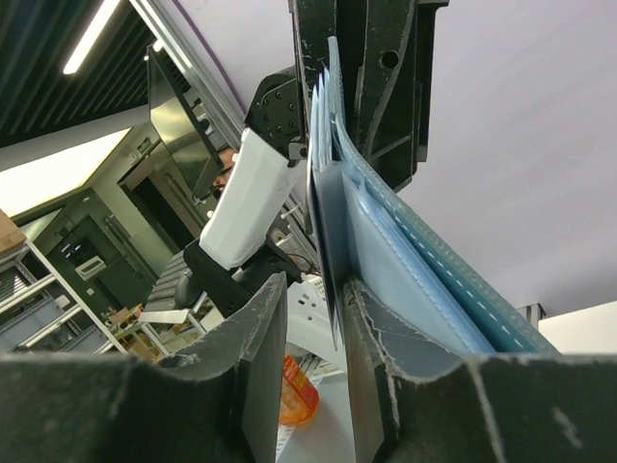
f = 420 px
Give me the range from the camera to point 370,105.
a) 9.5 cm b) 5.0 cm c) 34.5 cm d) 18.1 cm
d)
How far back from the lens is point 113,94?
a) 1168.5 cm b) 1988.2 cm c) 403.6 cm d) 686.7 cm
c)
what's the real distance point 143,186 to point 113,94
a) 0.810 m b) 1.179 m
b)
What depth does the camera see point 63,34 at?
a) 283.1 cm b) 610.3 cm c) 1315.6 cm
a)
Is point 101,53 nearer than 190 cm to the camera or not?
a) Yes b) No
b)
